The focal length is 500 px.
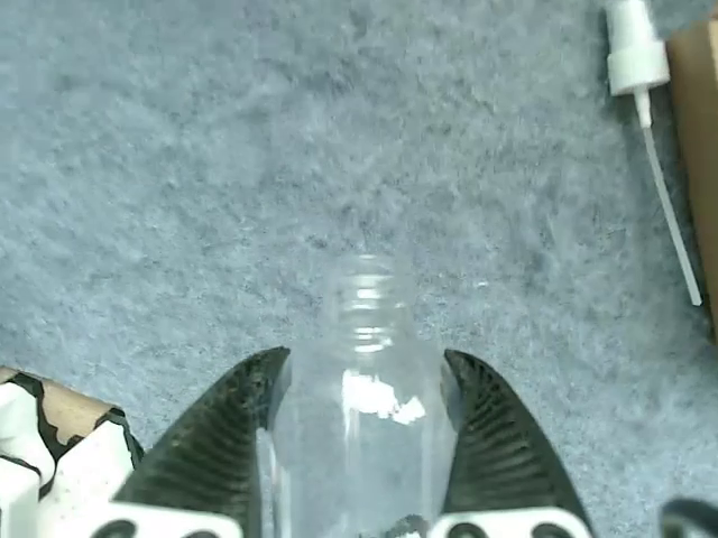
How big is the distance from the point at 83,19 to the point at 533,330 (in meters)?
0.26

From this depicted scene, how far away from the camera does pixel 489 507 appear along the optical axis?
0.262ft

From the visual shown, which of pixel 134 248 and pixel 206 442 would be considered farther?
pixel 134 248

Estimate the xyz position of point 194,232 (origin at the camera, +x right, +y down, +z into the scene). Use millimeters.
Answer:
(-88, -18, 250)

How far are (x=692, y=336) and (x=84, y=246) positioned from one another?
0.30m

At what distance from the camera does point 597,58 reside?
0.739 ft

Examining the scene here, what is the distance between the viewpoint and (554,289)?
243 millimetres

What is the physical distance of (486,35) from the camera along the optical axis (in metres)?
0.23

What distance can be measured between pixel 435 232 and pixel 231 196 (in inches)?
3.96

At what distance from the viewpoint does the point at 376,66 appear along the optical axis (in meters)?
0.23

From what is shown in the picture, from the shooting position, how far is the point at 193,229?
0.25m

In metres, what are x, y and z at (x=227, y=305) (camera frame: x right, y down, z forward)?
(-0.073, 0.018, 0.255)

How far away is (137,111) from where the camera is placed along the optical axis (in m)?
0.24

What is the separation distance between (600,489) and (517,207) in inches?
5.96

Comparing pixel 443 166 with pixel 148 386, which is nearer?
pixel 443 166

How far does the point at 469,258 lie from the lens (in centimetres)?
24.4

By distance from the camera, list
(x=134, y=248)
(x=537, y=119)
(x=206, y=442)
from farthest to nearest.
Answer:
(x=134, y=248) → (x=537, y=119) → (x=206, y=442)

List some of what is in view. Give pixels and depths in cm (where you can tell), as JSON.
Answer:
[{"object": "capless clear bottle", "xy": [365, 420]}, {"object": "carpet", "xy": [169, 168], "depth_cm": 24.6}]
